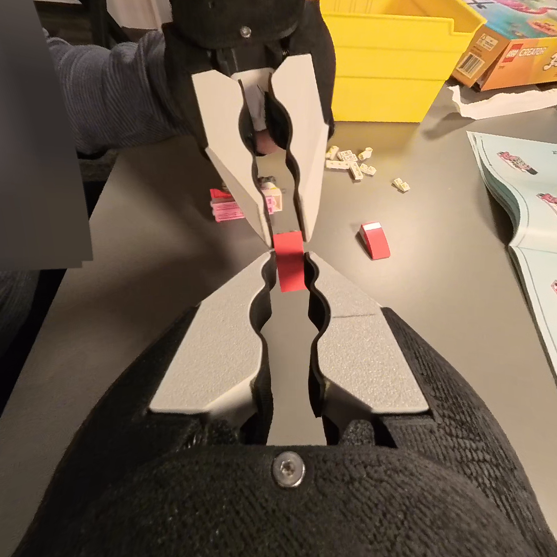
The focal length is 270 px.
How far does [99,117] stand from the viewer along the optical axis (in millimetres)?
266

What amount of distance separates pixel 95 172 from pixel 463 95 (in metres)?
0.534

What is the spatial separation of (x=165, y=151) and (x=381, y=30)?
0.238 m

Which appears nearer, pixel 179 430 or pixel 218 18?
pixel 179 430

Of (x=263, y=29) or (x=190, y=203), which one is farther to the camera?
(x=190, y=203)

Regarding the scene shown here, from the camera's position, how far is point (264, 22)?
149mm

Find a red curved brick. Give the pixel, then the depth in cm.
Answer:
[290, 263], 15.1 cm

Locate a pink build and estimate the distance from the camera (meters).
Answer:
[228, 209], 0.224 meters

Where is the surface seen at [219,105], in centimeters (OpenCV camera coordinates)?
(-3.1, -9.3, 15.1)

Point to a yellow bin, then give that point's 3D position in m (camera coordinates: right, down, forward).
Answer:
(388, 70), at (0.117, -0.219, 0.284)

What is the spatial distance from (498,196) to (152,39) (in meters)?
0.337

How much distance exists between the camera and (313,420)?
0.161m

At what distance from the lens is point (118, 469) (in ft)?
0.181

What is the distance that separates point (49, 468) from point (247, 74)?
243 mm

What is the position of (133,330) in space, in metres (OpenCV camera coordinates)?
(-0.096, 0.035, 0.188)

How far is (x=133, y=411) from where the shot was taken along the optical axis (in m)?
0.065

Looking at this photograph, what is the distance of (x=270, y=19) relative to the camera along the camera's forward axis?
0.487 feet

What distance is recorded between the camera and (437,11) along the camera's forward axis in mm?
312

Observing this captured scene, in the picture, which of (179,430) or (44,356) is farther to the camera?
(44,356)

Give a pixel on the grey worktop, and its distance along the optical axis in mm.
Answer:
(424, 271), 220 mm

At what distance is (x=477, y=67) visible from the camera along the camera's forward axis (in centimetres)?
36.8
